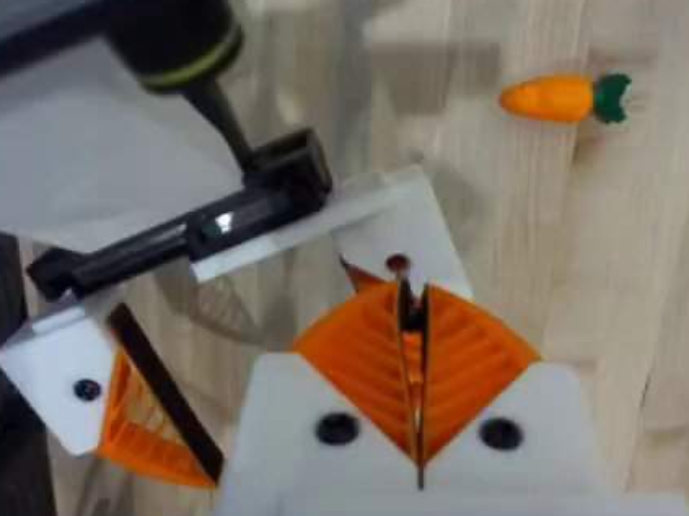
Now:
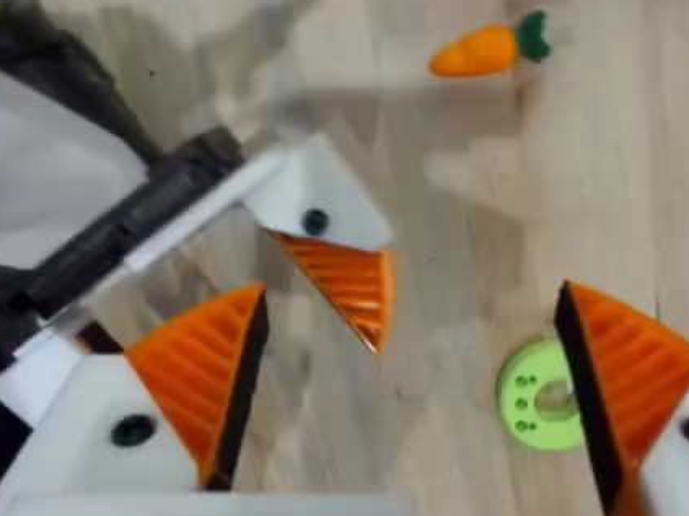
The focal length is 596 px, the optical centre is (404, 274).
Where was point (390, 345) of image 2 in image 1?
hidden
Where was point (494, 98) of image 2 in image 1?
[553, 146]
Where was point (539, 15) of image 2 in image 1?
[624, 80]
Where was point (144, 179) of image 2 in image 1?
[240, 188]
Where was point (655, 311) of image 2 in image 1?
[642, 391]
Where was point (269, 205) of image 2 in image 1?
[358, 242]
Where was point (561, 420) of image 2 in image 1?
hidden
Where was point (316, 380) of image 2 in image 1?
hidden
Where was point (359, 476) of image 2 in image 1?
hidden
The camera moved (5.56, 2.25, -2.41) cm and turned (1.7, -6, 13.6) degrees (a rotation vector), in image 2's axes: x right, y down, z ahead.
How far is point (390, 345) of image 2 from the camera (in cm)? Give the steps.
In image 1: hidden, so can't triangulate
Depth: about 45.0 cm
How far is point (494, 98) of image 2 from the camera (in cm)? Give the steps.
In image 1: (553, 146)
Lens distortion: small
Corrected for the turn = (553, 146) rotated by (-1.7, 6, -13.6) degrees = (586, 121)
Disparity in x = 586 - 494 = 92 px
Pixels from centre = 586 - 404 = 182 px
Depth = (focal length * move right - pixels from centre * move ahead) / disparity = (596 * 5.56 - 182 * (-2.41)) / 92 = (3313.76 - (-438.62)) / 92 = 3752.38 / 92 = 40.8 cm
